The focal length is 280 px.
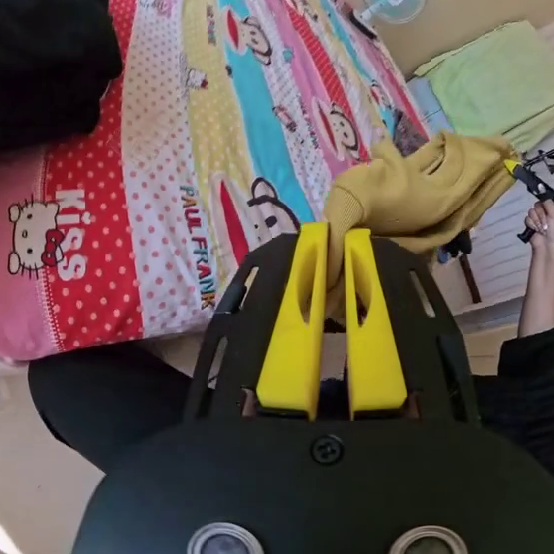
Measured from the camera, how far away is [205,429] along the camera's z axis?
5.8 cm

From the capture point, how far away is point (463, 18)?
103.3 centimetres

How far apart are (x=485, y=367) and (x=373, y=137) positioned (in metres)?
1.123

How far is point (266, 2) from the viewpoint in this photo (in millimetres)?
593

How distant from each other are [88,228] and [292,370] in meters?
0.284

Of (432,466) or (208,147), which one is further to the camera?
(208,147)

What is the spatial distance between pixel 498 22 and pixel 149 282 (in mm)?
2532

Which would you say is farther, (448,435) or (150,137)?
(150,137)

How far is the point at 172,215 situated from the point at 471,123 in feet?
6.675

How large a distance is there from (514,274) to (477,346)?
113.8 centimetres

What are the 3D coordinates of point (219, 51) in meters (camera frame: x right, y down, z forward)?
(-0.136, -0.428, 0.435)

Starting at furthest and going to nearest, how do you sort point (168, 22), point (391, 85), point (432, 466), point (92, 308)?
1. point (391, 85)
2. point (168, 22)
3. point (92, 308)
4. point (432, 466)

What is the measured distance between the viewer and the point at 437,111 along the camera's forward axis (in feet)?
5.043

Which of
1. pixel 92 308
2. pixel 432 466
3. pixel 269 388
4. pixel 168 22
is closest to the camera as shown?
pixel 432 466

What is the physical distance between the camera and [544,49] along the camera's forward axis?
2.858 ft

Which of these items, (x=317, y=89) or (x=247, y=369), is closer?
(x=247, y=369)

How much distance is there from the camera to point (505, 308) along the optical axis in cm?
145.6

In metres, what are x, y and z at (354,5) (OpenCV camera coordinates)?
(0.338, -1.437, 0.994)

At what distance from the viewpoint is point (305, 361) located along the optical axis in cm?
7.4

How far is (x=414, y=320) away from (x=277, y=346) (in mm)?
41

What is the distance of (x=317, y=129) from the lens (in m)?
0.558

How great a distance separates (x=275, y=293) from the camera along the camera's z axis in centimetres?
9.2

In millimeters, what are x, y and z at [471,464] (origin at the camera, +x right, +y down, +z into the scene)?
(36, 41, 41)
